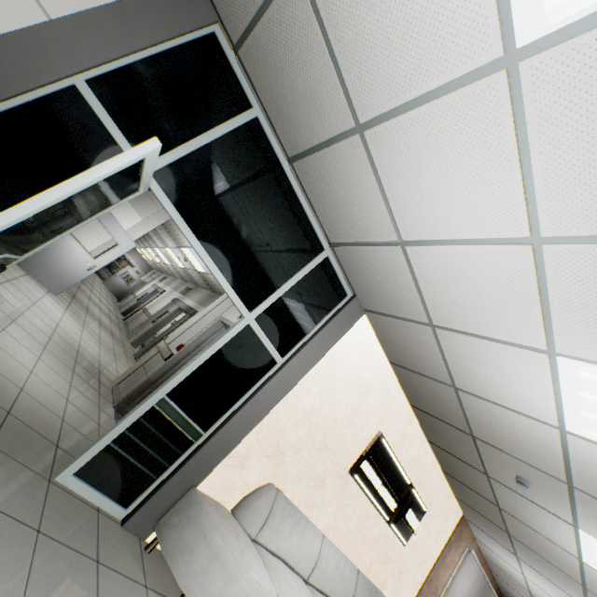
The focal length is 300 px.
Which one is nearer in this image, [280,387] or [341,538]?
[280,387]

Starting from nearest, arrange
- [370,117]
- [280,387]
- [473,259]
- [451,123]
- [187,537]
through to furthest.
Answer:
1. [451,123]
2. [370,117]
3. [473,259]
4. [187,537]
5. [280,387]

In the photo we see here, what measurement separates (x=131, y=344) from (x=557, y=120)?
12130mm

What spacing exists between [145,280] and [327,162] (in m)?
21.6

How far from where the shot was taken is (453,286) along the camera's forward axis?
2.55 metres

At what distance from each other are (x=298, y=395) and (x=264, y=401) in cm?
46

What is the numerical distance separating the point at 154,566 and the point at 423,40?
430 cm

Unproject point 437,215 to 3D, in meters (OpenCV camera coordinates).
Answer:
(1.03, -0.62, 2.22)

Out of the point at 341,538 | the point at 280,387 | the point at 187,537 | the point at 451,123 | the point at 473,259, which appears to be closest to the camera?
the point at 451,123

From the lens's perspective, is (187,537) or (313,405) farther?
(313,405)

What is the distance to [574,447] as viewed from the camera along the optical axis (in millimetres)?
2738

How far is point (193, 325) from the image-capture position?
586 centimetres

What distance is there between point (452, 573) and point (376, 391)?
5676 mm

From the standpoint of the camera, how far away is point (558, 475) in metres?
3.17

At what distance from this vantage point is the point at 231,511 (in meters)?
3.17

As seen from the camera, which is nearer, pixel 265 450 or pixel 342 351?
pixel 265 450

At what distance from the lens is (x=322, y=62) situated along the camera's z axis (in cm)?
210

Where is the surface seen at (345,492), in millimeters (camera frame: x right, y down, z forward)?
(671, 2758, 4254)

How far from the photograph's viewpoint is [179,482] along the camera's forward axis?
9.38 ft

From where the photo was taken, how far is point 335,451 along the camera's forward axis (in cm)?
402

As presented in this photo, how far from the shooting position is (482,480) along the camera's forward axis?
4633 millimetres

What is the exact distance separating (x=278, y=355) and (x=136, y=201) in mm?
6447

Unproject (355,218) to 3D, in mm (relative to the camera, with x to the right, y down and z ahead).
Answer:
(554, -771, 2885)
